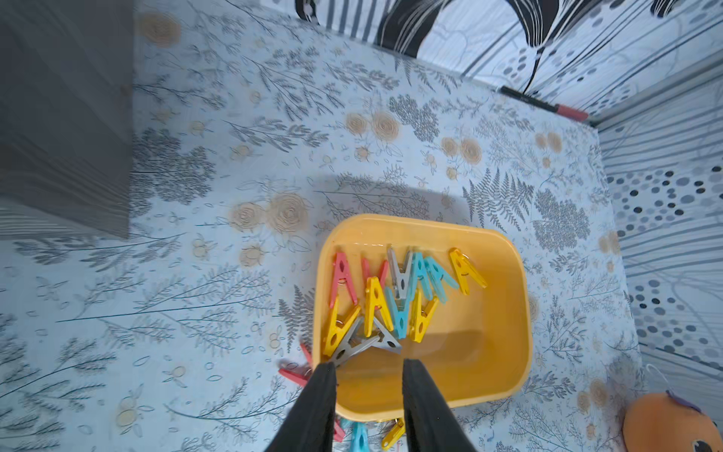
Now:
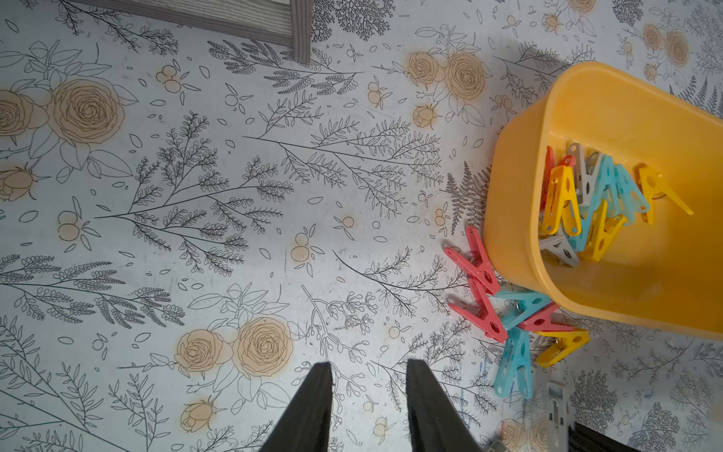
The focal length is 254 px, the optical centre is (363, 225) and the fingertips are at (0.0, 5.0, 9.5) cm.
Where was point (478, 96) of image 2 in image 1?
[303, 227]
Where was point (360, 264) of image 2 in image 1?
[194, 408]
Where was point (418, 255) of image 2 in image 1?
[255, 382]
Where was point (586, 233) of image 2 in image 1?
[406, 321]
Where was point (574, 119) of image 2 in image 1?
[378, 236]
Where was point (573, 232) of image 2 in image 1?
[390, 327]
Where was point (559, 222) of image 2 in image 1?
[374, 325]
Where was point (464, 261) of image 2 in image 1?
[295, 380]
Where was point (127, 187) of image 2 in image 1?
out of view
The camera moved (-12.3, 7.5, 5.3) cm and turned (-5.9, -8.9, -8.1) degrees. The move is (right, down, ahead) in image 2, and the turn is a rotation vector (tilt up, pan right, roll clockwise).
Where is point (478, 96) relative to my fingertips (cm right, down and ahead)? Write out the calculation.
Match in image 1: (303, 227)
Lens distortion: small
Corrected for the turn = (303, 227) rotated by (5.9, 8.9, 8.1) degrees = (345, 195)
Disparity in x = 345 - 478 = -133 px
Pixels from centre = 345 - 363 = -18 px
Depth = (focal length × move right - pixels from centre × move ahead) / disparity = (254 × (-12.3) - (-18) × 5.3) / (-133) = (-3124.2 - (-95.4)) / (-133) = -3028.8 / (-133) = 22.8 cm
Right of the camera ≈ 10.3 cm
Down from the camera ≈ -10.8 cm
From the fingertips = (right, down, depth) - fingertips = (10.3, -10.8, 22.8) - (0.0, 5.0, 9.5) = (10.3, -15.8, 13.3) cm
Between the fingers? no
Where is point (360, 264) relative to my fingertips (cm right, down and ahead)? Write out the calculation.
Match in image 1: (194, 408)
Lens distortion: small
Corrected for the turn = (194, 408) rotated by (5.9, 8.9, 8.1) degrees = (235, 339)
Disparity in x = 235 - 360 = -125 px
Pixels from centre = 235 - 363 = -128 px
Depth = (focal length × move right - pixels from centre × move ahead) / disparity = (254 × (-12.3) - (-128) × 5.3) / (-125) = (-3124.2 - (-678.4)) / (-125) = -2445.8 / (-125) = 19.6 cm
Right of the camera ≈ -0.2 cm
Down from the camera ≈ 2.8 cm
From the fingertips = (right, down, depth) - fingertips = (-0.2, 2.8, 19.6) - (0.0, 5.0, 9.5) = (-0.2, -2.2, 10.1) cm
Between the fingers? no
